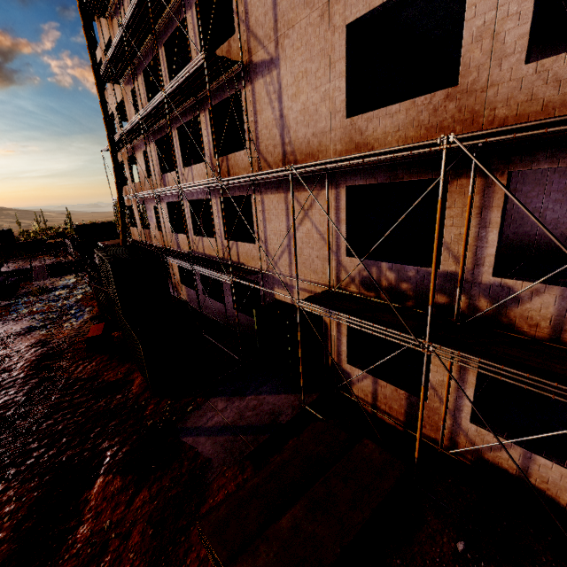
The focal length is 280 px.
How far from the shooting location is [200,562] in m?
6.24

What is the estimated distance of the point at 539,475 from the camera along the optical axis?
21.5ft

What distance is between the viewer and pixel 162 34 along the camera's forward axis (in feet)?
49.1

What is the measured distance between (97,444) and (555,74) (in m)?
14.9

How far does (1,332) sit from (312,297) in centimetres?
2241

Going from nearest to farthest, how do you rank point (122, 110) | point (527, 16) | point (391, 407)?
point (527, 16) → point (391, 407) → point (122, 110)

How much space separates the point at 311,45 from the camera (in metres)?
8.37

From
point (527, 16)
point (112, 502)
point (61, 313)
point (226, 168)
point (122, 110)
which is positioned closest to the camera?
point (527, 16)

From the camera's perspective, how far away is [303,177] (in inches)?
388

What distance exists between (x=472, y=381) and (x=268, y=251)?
27.8ft

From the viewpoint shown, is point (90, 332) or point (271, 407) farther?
point (90, 332)

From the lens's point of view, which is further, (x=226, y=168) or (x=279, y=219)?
(x=226, y=168)

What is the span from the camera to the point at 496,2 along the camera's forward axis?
5.22 metres

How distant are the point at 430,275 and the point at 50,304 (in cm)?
3011

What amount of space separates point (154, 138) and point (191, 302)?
38.0ft

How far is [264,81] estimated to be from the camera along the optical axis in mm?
10156

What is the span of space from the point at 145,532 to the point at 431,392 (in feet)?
27.0

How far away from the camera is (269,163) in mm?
10992

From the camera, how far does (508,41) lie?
5.23 meters

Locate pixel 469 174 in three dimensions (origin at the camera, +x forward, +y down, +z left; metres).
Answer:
(6.18, -2.38, -4.04)

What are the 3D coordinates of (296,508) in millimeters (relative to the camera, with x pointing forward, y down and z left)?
(6047, 4790, -274)

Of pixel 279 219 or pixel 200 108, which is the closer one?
pixel 279 219

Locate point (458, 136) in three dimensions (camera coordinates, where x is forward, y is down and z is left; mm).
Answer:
(4699, -2430, -2900)
